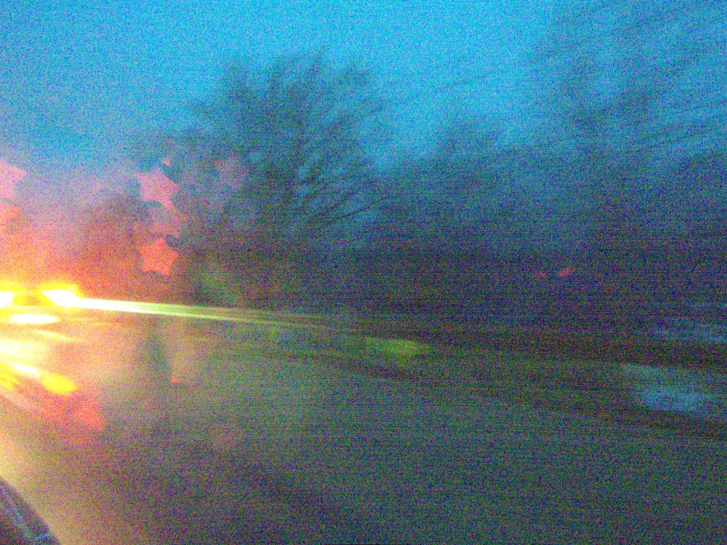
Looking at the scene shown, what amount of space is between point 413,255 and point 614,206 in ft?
30.7

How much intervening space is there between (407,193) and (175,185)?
22.3 metres

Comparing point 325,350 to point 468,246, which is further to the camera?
point 325,350

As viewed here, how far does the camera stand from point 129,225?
54.8 metres

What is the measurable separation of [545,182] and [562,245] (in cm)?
424

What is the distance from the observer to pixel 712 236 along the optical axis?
1736 centimetres

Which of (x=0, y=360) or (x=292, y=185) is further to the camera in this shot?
(x=292, y=185)

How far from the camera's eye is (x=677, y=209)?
1634cm

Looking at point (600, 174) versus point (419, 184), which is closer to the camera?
point (600, 174)

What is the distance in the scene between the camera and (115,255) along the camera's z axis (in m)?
53.8

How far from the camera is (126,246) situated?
53.9m

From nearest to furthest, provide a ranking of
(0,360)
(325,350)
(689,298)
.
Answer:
(0,360) < (689,298) < (325,350)

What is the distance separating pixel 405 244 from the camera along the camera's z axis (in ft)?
69.4

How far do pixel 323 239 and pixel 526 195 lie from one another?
17704mm

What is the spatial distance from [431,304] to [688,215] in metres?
11.6

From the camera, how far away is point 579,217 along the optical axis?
22470 millimetres

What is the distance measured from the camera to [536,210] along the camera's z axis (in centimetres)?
2062

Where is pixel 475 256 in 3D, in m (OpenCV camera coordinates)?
(5.40, -0.77, 21.92)

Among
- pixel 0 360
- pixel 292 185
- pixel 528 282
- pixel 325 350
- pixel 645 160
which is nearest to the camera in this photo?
pixel 0 360

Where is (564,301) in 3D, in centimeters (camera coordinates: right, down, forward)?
(2794, 393, 6281)

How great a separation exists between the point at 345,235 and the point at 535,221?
16538mm

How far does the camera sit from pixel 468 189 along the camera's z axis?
23.1m

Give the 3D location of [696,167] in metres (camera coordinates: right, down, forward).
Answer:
(11.47, -3.52, 15.51)
